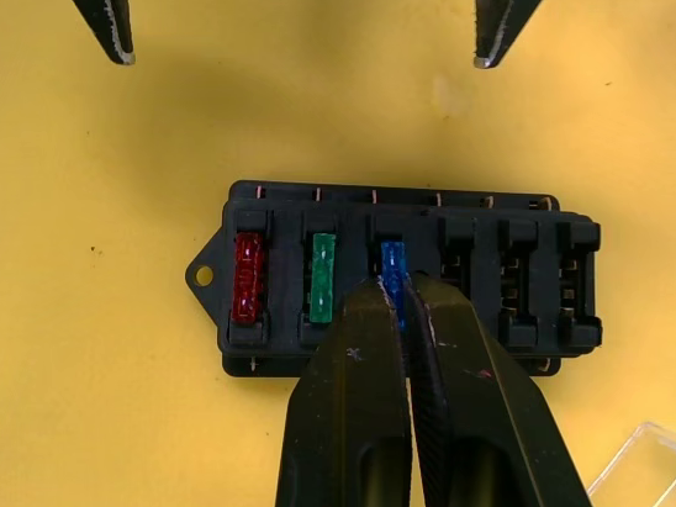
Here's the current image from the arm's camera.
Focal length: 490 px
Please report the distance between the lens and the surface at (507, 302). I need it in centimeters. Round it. 12 cm.
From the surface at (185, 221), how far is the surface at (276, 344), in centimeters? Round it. It comes to 4 cm.
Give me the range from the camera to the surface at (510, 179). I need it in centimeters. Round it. Maybe 14 cm.
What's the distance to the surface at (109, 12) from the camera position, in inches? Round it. Maybe 3 in.
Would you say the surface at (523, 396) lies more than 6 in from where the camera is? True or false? false
